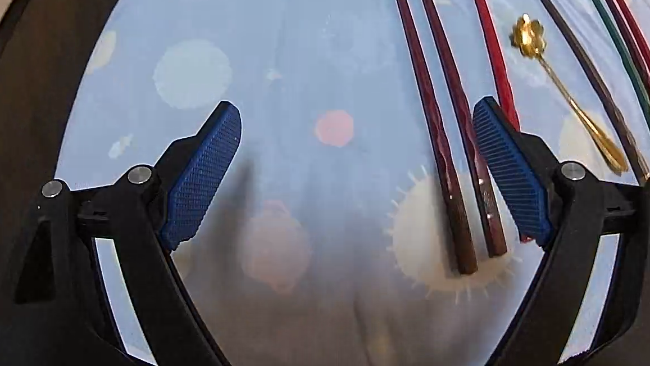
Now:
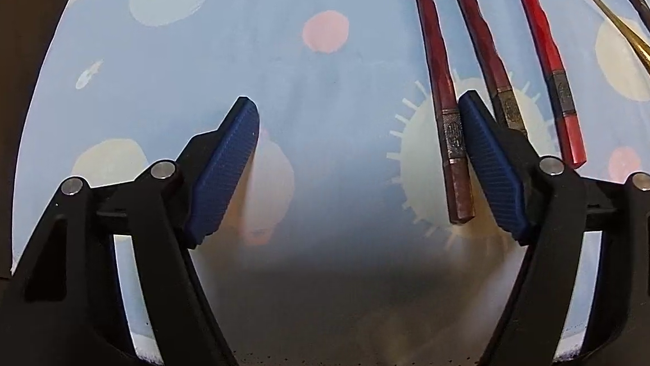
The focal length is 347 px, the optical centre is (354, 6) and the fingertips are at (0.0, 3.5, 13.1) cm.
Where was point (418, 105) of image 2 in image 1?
[408, 190]
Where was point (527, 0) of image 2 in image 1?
[504, 100]
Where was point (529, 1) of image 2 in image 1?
[505, 99]
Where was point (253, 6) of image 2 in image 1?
[272, 99]
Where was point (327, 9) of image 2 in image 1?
[336, 109]
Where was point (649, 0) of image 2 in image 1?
[614, 90]
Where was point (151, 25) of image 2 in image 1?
[178, 107]
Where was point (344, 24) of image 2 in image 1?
[350, 123]
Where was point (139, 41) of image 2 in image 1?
[168, 122]
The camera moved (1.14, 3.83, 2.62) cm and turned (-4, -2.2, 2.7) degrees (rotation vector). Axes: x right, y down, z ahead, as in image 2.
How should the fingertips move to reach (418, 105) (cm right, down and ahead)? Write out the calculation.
Same point in image 1: (408, 190)
Lens distortion: too large to triangulate
Depth ≈ 12.1 cm
Right of the camera ≈ 2.3 cm
Down from the camera ≈ 3.6 cm
From the fingertips = (right, down, depth) − fingertips = (2.3, 3.6, 12.1) − (0.0, 3.5, 13.1) = (2.3, 0.1, -1.0) cm
Between the fingers? maybe
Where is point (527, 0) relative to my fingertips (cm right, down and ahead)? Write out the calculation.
Same point in image 1: (504, 100)
Lens distortion: too large to triangulate
Depth ≈ 14.6 cm
Right of the camera ≈ 8.0 cm
Down from the camera ≈ -0.3 cm
From the fingertips = (right, down, depth) − fingertips = (8.0, -0.3, 14.6) − (0.0, 3.5, 13.1) = (8.0, -3.8, 1.5) cm
Between the fingers? no
